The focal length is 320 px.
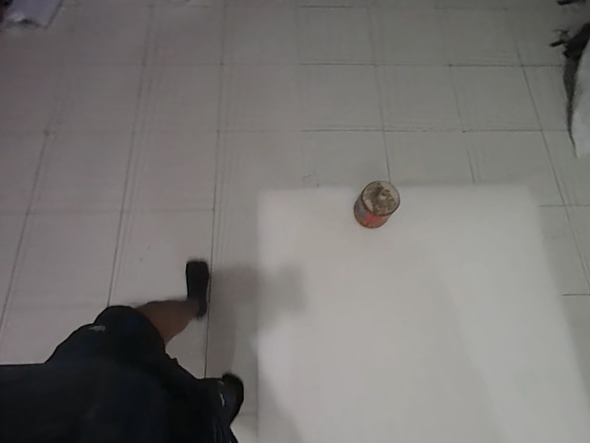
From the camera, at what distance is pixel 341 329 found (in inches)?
49.87

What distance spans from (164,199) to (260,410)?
3.163 ft

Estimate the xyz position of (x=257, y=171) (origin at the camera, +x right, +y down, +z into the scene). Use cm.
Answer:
(-17.4, -23.0, 147.0)

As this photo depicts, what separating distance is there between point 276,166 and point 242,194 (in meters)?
0.21

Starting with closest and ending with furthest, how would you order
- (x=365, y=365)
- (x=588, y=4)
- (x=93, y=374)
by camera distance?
(x=93, y=374) → (x=365, y=365) → (x=588, y=4)

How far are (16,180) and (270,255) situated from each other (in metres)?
1.21

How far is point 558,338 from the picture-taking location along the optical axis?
4.161 feet

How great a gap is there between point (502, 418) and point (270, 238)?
1.13m

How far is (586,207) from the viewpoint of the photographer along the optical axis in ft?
4.70

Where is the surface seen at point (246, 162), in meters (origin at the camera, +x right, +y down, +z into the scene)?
(-0.229, -0.279, 1.489)

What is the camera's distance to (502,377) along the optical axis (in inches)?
49.29

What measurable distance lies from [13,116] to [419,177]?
189.5cm

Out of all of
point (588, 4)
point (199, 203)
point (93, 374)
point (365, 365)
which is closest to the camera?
point (93, 374)

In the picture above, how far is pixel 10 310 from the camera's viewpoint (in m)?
1.25

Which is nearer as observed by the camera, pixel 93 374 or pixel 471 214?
pixel 93 374

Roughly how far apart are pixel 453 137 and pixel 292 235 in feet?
2.99

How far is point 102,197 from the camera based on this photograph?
4.791 ft

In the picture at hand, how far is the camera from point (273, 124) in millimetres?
1549

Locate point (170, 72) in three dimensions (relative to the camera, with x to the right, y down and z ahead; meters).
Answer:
(-0.651, -0.777, 1.649)

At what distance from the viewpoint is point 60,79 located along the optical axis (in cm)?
159.8

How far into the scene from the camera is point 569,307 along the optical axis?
51.34 inches

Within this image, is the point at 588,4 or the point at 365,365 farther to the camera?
the point at 588,4

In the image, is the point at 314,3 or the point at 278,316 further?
the point at 314,3
